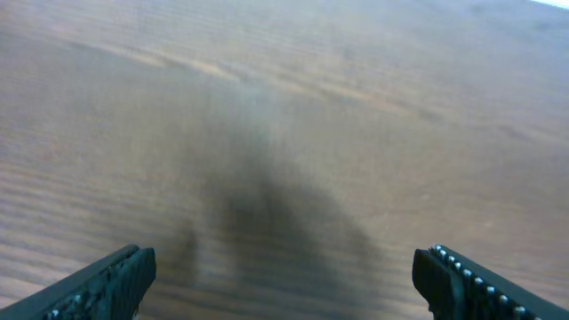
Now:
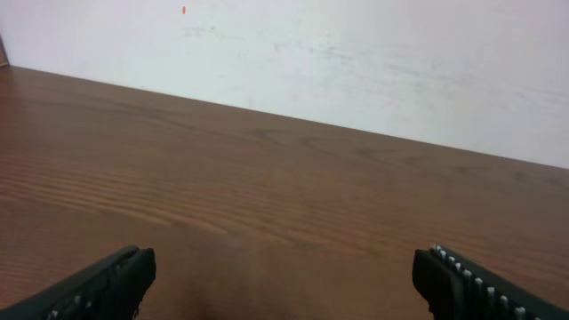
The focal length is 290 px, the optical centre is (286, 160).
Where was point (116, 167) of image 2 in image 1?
out of view
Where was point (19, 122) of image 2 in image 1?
out of view
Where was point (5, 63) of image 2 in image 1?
out of view
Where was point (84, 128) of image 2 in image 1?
out of view
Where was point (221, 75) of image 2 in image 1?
out of view
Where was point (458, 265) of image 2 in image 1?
on the gripper
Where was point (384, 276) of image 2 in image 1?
[440, 146]
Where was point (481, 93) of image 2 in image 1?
out of view
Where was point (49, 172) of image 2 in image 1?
out of view
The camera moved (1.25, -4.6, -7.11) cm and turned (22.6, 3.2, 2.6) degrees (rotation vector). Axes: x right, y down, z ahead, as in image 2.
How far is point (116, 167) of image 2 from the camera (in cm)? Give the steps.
In image 1: out of view, so can't triangulate
Estimated depth ≈ 37.0 cm
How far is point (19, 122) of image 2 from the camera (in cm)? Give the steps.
In image 1: out of view, so can't triangulate
Estimated depth ≈ 41.4 cm
